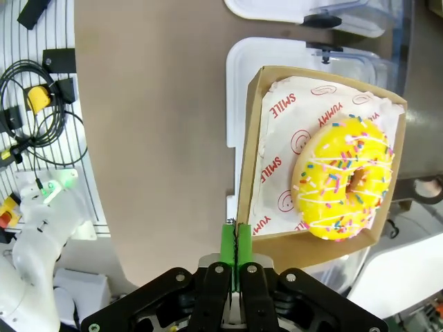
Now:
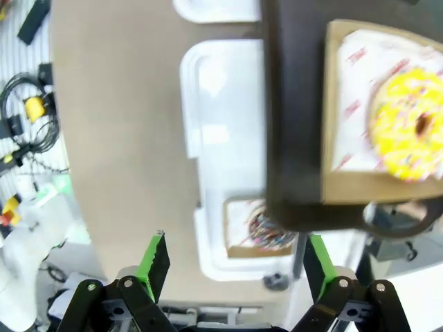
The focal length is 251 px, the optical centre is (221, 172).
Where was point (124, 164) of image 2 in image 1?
[155, 156]
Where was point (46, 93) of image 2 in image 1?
[53, 81]
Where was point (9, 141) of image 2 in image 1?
[5, 135]
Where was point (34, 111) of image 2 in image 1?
[38, 101]
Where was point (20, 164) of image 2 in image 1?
[19, 161]
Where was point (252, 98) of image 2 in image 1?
hidden
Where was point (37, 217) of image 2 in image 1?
[44, 216]
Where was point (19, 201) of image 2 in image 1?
[16, 201]
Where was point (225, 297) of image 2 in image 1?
hidden
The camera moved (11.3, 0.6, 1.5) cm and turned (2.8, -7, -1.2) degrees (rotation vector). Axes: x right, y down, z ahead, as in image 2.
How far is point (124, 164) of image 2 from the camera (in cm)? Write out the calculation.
Match in image 1: (155, 156)
Lens distortion: too large to triangulate
Depth ≈ 43.3 cm
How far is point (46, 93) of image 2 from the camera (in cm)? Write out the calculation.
Match in image 1: (53, 81)
Lens distortion: too large to triangulate
Depth ≈ 49.5 cm
